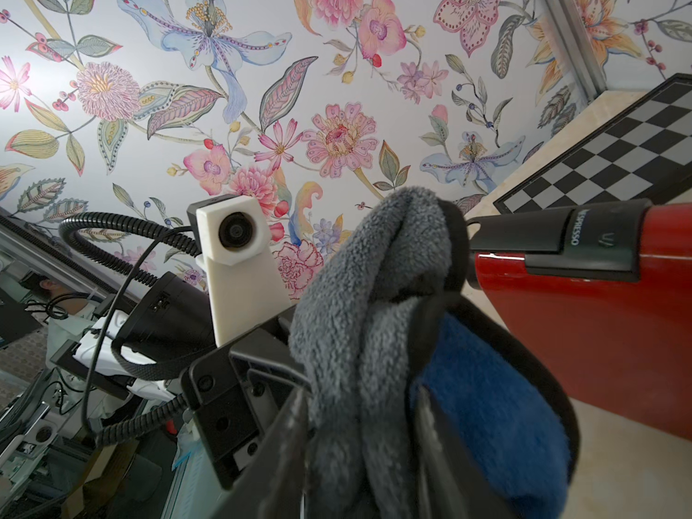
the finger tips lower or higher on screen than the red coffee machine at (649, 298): Lower.
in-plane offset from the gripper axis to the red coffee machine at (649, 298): Right 18.3 cm, then down 3.8 cm.
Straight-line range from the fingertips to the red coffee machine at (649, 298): 21.1 cm.
